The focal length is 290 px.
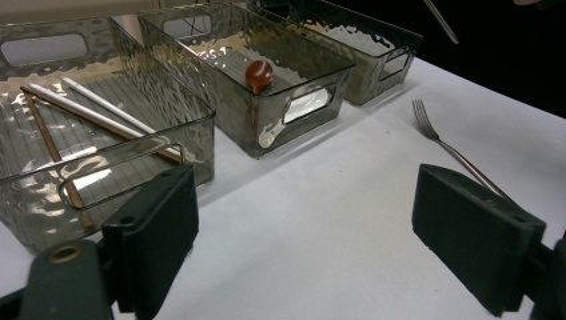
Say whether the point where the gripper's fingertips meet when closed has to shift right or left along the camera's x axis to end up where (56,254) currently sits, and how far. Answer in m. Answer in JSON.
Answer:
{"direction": "left", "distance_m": 0.056}

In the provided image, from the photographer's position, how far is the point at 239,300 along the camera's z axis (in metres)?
0.205

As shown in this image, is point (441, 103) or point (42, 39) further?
point (441, 103)

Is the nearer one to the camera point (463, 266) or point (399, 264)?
point (463, 266)

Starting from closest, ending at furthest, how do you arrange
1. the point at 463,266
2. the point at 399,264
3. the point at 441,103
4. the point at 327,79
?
the point at 463,266 → the point at 399,264 → the point at 327,79 → the point at 441,103

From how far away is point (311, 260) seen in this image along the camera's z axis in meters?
0.235

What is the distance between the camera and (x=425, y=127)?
39.0 centimetres

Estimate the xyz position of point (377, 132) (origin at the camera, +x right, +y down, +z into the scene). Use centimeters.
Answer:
(12.4, -3.7, 38.0)

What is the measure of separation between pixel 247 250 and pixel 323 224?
0.073 m

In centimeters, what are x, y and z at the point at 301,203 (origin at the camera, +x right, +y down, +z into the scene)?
(1.7, 4.1, 27.7)

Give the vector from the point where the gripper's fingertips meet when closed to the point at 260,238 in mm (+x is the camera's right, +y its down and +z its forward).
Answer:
(-28, 58, 130)

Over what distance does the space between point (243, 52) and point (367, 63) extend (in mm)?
222

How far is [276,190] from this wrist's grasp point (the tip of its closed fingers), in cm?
17.5

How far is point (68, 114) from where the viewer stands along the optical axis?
0.326 metres

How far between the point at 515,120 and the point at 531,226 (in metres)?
0.504

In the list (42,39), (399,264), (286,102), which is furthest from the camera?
(42,39)

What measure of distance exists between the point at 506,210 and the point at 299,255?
186 mm

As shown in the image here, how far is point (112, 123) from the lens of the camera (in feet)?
1.021

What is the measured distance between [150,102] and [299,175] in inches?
8.26

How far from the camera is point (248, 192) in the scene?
279 millimetres

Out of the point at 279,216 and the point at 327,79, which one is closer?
the point at 279,216

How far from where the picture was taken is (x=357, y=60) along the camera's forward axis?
0.385m

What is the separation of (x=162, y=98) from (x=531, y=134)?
1.698ft

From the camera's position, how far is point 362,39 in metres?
0.525

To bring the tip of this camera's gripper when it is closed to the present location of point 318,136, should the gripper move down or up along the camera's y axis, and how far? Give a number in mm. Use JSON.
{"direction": "up", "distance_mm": 37}

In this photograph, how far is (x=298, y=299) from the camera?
21.1cm

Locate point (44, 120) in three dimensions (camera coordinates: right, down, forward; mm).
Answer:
(-259, -44, 313)
